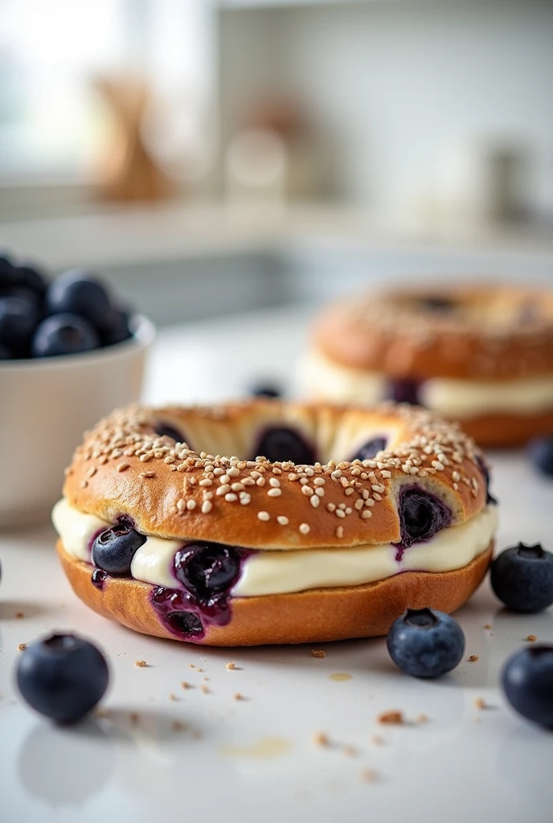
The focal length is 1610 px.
From this photo, how wide is the fresh blueberry near (63,677) in cm? Roughly is fine. Leave out the unit.
Answer:
2
Camera distance of the fresh blueberry near (63,677) in cm? Roughly is fine. Leave out the unit.
Answer:
32
Please estimate the real-world length of the blueberry bagel sandwich near (273,520), taking its longest visible dimension. [cm] Roughly is fine. Leave out the unit.
Answer:
10
What's the range from the camera to the bagel bottom half near (291,610) in cm? Roughly is fine. Leave out the unit.
Answer:
35
